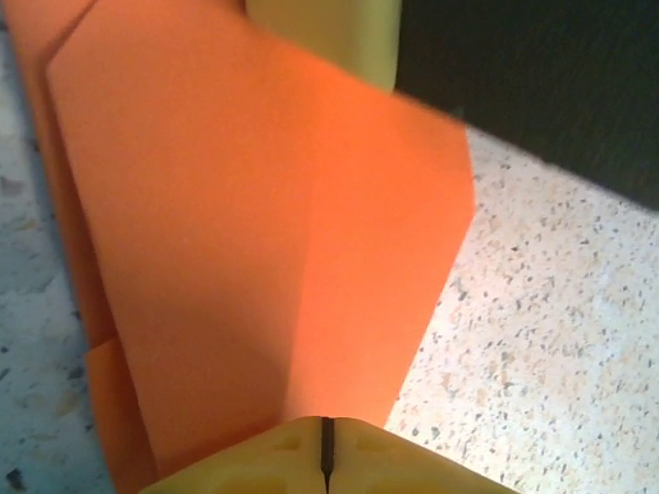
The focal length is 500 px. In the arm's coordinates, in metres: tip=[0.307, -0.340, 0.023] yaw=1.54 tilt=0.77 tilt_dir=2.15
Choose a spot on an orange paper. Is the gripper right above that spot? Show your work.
Orange paper: at (275, 205)
Where the gripper would land: (294, 425)
Gap right in the image: about -0.008 m
Gap up in the image: about 0.045 m
Image right, in the arm's axes = (cos(yaw), sin(yaw)) = (cos(1.54), sin(1.54)) = (0.031, 1.000)
Image up, in the arm's axes = (-sin(yaw), cos(yaw)) = (-1.000, 0.031)
Move = gap right * image right + gap up * image up = -0.008 * (0.031, 1.000) + 0.045 * (-1.000, 0.031) = (-0.045, -0.007) m
Goal = tip + move = (0.307, -0.340) + (-0.045, -0.007) = (0.262, -0.347) m
Distance to move = sqrt((-0.045)^2 + (-0.007)^2) = 0.046 m
Lined up (within 0.02 m)? 0.046 >= 0.02, so no
